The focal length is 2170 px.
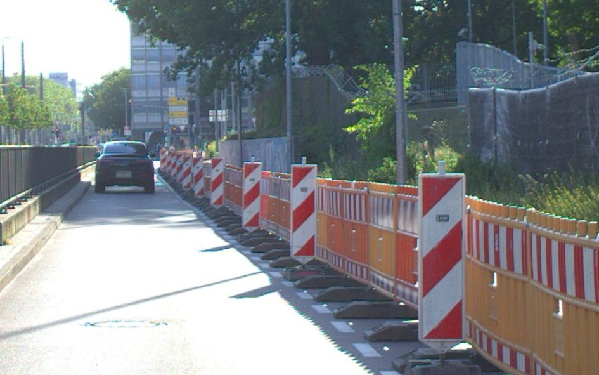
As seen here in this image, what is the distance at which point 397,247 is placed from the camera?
20.0 metres

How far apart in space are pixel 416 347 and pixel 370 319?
2.21 m

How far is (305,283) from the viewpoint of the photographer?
2417 cm

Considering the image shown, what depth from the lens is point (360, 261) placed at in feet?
76.3

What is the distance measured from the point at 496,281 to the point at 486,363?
2.38 feet

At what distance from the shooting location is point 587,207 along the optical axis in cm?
2585

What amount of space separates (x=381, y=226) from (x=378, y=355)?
5.30 m

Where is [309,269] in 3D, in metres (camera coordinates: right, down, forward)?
(0.13, 1.01, 27.10)

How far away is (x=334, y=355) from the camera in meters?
15.8

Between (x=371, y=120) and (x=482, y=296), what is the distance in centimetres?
4833

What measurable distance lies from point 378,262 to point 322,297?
0.71 metres

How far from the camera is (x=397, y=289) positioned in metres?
20.0

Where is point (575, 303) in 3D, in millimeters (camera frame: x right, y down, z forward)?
(1378, 576, 10939)

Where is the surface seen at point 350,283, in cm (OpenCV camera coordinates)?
(53, 100, 2275)

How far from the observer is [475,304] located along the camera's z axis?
1358 cm

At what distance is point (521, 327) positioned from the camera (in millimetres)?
13118

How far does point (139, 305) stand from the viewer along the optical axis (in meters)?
20.6
